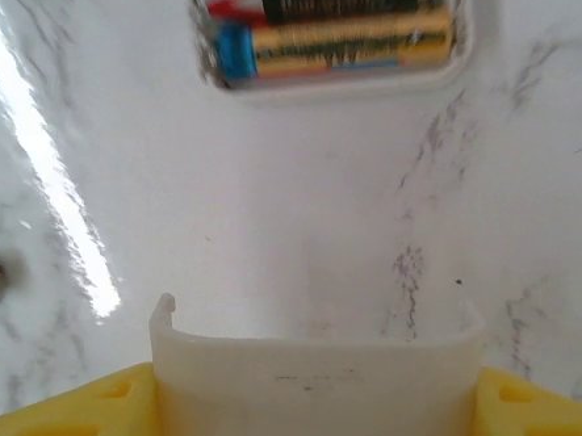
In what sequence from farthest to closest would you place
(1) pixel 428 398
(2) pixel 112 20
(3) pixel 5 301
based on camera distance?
(3) pixel 5 301
(2) pixel 112 20
(1) pixel 428 398

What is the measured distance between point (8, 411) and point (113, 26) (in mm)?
102

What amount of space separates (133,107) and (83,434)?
0.216ft

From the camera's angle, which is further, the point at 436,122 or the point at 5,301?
the point at 5,301

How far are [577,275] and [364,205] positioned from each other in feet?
0.170

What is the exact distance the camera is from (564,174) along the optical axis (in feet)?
0.358

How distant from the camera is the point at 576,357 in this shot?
4.81 inches

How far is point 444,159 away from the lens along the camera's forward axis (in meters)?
0.110

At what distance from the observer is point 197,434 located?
3.26 inches

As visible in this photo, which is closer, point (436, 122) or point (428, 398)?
point (428, 398)

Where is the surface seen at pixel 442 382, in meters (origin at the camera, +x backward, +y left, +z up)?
(-0.081, -0.024, -0.026)

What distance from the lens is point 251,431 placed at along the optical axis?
0.268 ft

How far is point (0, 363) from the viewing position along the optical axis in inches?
5.24

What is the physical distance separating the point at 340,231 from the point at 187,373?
4.9 cm

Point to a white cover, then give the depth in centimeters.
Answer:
(317, 390), 7.9 centimeters

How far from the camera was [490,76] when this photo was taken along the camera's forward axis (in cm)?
10.4

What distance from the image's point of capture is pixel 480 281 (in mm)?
118

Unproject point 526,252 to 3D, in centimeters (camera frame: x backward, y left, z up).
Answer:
(-11.5, -5.3, -0.8)
